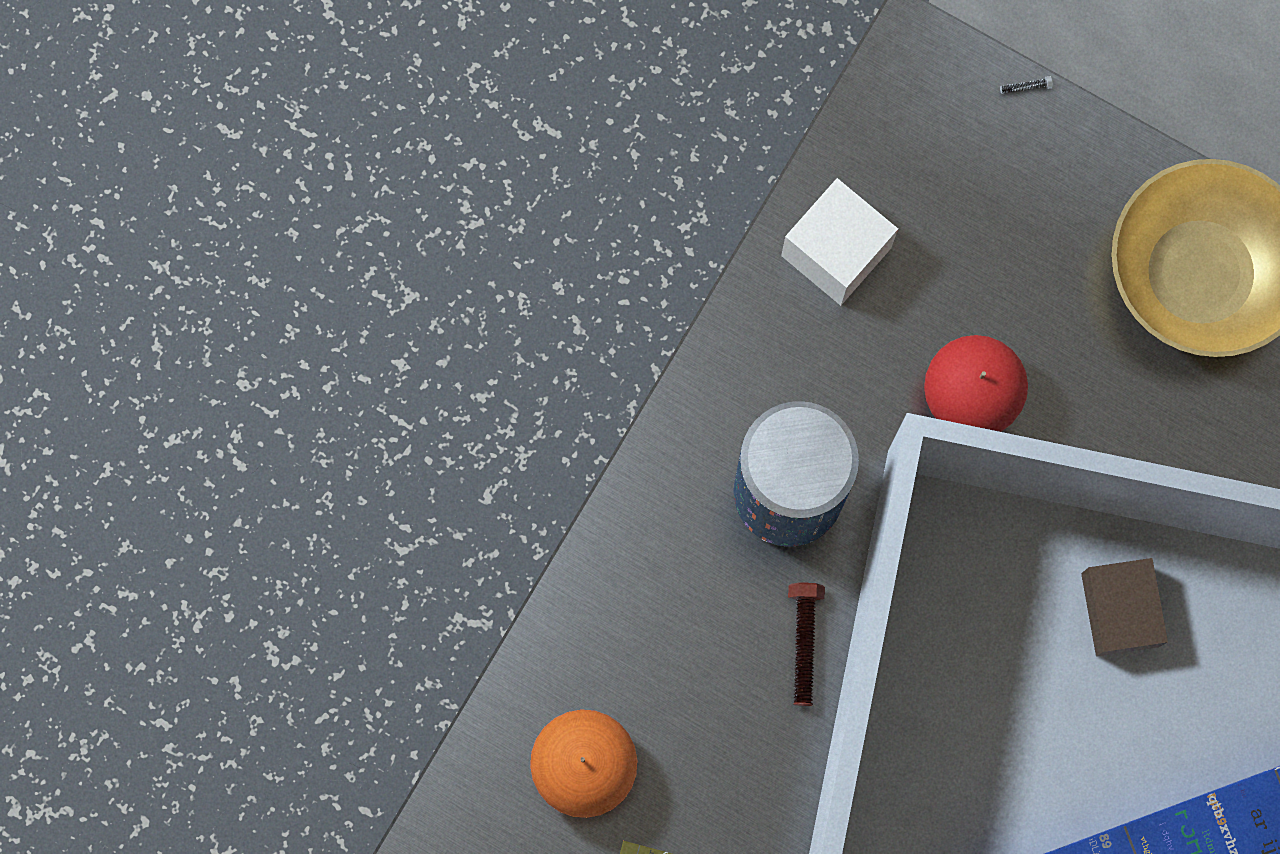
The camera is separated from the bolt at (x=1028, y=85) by 1.71 meters.
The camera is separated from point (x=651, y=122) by 2.42 meters.
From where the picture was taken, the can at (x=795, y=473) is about 1.55 meters away.
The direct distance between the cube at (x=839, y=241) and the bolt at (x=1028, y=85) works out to 0.17 meters.
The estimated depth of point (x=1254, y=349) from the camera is 1.64 meters.
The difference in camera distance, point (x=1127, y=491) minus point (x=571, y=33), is -0.85 meters.
